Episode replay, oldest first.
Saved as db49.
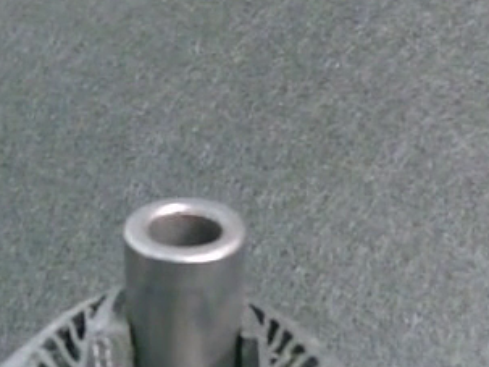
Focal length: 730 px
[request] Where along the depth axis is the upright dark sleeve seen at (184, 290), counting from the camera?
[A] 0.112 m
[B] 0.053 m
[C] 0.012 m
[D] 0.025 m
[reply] A
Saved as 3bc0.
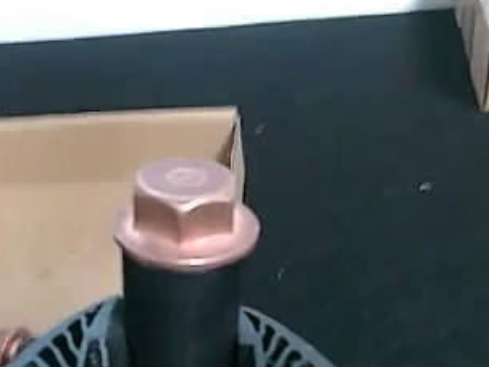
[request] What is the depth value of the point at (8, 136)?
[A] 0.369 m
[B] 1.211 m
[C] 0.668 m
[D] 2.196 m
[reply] A
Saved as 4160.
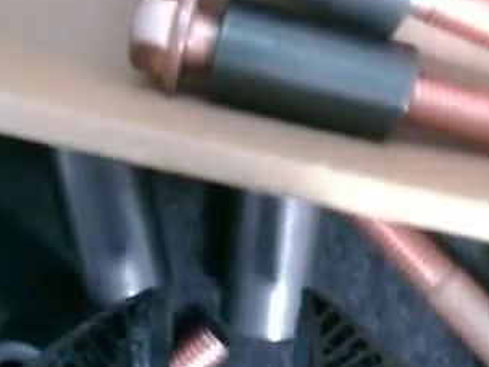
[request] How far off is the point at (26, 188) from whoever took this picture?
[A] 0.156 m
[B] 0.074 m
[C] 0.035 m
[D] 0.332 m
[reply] A
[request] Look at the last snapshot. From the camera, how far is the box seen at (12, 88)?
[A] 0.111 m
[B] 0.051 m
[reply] A
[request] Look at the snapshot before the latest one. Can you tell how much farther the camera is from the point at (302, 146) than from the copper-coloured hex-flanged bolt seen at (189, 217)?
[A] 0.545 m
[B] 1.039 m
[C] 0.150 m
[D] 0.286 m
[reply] D
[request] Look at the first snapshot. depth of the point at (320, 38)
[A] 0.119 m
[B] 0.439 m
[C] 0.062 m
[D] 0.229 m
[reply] D
